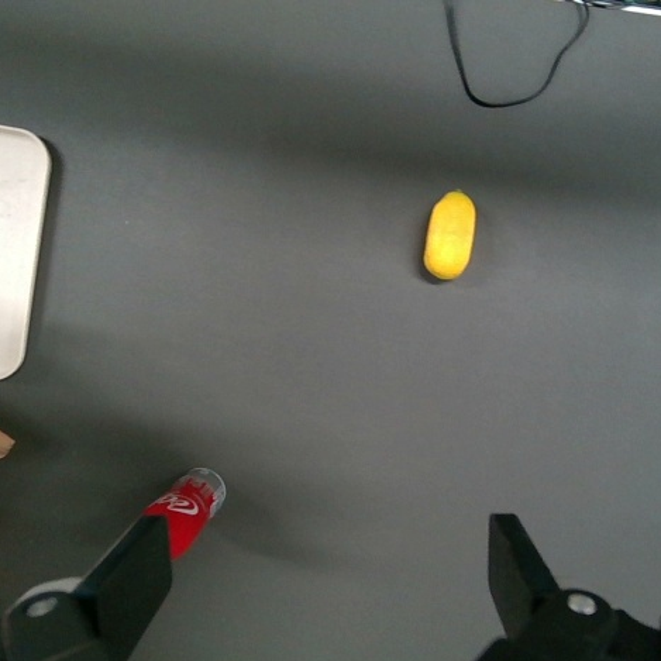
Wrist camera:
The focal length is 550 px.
Which edge of the photo, left or right, is the yellow fruit near (453,221) farther from? Left
Would the yellow fruit near (453,221) get closer to the centre if the camera's view shifted left? No
